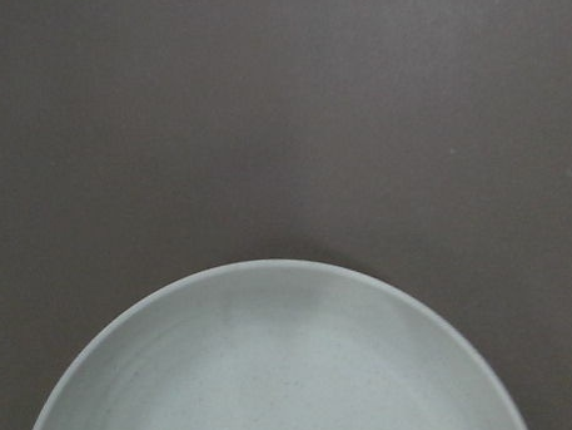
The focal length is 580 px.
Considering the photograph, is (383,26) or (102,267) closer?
(102,267)

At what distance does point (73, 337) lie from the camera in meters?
0.242

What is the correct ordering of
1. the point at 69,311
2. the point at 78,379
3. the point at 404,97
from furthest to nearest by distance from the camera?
the point at 404,97 > the point at 69,311 > the point at 78,379

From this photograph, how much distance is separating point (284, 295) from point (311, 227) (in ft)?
0.114

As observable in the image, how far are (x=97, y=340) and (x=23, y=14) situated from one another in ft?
0.510

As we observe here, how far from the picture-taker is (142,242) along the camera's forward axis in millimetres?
249

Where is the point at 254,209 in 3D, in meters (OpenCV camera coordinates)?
(-0.014, -0.002, 0.254)

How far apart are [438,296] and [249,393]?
0.295 feet

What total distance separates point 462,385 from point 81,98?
20.0 centimetres

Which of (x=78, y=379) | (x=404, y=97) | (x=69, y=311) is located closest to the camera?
(x=78, y=379)

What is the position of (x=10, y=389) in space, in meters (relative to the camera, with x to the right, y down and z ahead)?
(-0.115, 0.073, 0.238)

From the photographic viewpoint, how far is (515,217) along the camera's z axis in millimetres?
260

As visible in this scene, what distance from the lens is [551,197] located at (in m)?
0.262

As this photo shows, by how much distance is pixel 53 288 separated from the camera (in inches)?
9.61

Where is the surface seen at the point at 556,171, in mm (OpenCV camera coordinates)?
(120, -20, 264)

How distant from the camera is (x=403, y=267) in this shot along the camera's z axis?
0.254 m

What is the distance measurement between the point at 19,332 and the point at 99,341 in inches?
1.96

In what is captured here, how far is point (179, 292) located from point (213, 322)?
0.071 ft

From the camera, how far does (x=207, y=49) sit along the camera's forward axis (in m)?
0.262

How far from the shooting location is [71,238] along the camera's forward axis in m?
0.247

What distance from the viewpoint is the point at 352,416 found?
0.239 metres

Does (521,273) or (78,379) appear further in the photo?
(521,273)
